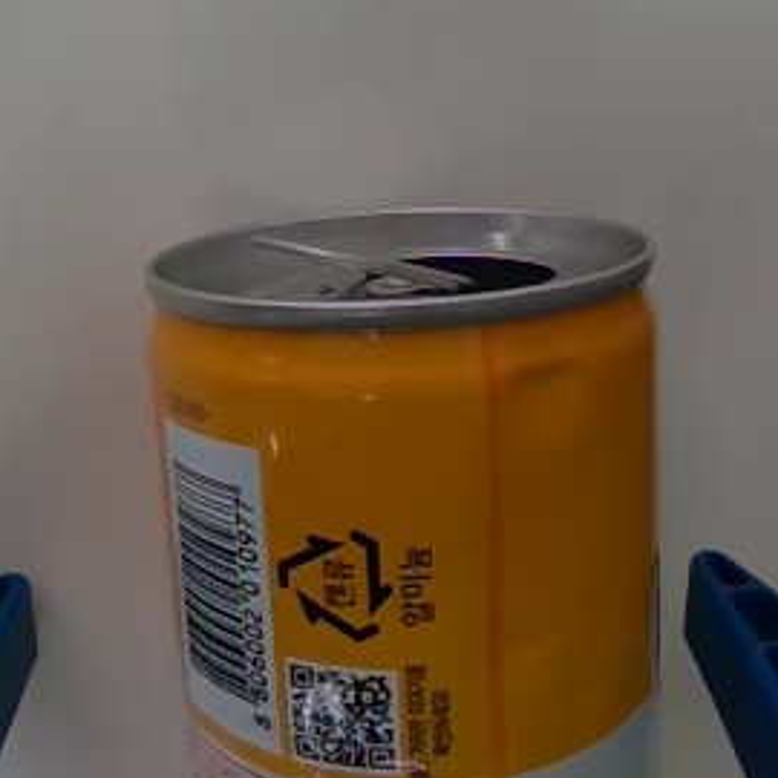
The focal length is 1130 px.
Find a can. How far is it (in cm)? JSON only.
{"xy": [410, 531], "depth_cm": 9.7}
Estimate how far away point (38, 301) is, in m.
0.137
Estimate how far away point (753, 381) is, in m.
0.165
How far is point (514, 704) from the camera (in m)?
0.102
